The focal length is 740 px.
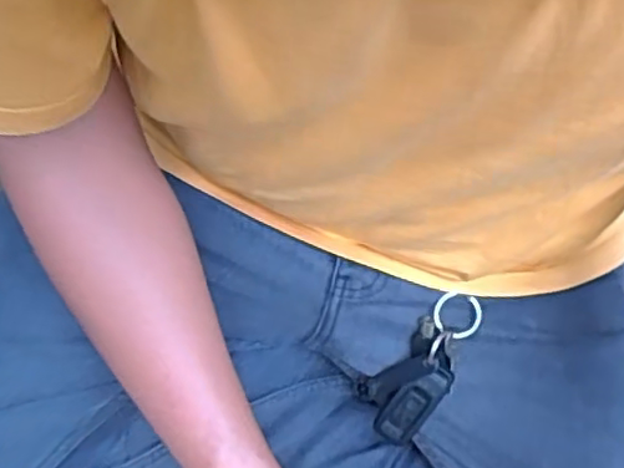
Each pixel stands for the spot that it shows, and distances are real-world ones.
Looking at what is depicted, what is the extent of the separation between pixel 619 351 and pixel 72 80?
415 mm

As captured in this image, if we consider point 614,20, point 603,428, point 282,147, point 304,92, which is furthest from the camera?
point 603,428

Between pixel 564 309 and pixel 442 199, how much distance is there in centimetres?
18.5

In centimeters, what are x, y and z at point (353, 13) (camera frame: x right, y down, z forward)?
(1.4, -7.7, 25.4)

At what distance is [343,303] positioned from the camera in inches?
19.99

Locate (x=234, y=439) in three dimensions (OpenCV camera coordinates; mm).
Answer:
(-44, 117, 424)

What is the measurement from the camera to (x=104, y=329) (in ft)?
1.337

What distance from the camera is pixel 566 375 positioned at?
52.3 centimetres

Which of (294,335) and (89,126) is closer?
(89,126)

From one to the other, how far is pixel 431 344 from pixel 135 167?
229mm

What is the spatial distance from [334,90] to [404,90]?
29 millimetres

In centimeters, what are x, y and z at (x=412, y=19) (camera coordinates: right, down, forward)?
(3.5, -7.4, 25.2)

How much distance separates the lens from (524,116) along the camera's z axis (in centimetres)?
29.9

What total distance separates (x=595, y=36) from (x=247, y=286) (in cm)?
32.1

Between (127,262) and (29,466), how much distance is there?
16.9 cm

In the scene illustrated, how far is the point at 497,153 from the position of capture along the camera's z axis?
335 mm

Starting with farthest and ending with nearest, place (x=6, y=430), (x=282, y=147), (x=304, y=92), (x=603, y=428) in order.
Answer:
(x=603, y=428) > (x=6, y=430) > (x=282, y=147) > (x=304, y=92)

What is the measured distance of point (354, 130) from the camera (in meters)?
0.335

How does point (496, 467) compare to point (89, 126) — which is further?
point (496, 467)

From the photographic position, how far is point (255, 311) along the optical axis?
528 millimetres

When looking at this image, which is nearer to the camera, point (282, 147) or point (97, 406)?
point (282, 147)

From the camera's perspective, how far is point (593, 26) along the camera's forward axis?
242mm

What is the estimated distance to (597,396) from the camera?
525 millimetres
